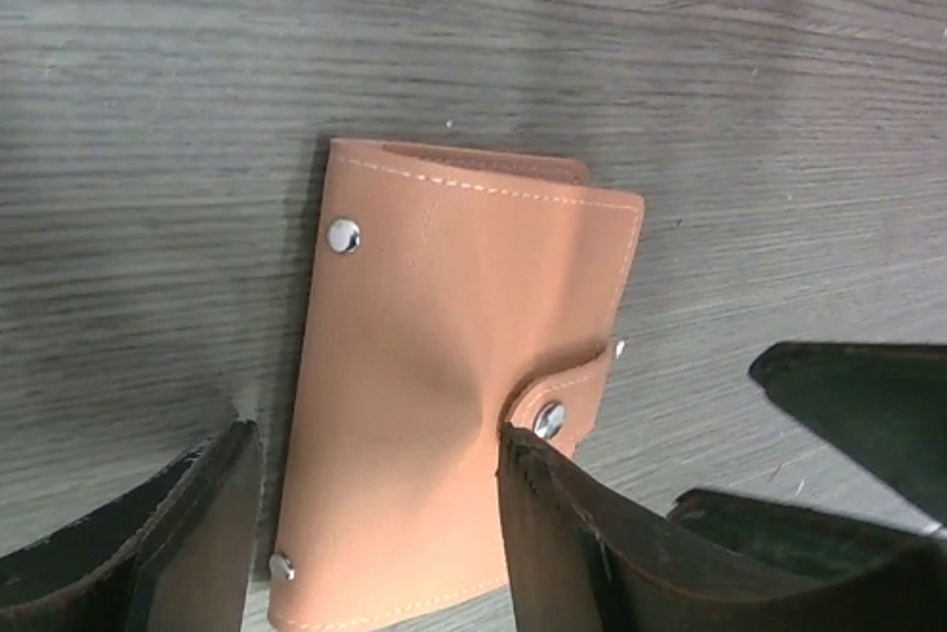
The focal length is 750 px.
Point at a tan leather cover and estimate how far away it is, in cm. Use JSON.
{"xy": [464, 317], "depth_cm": 14.6}
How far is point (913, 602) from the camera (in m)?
0.038
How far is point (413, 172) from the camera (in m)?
0.131
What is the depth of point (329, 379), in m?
0.145
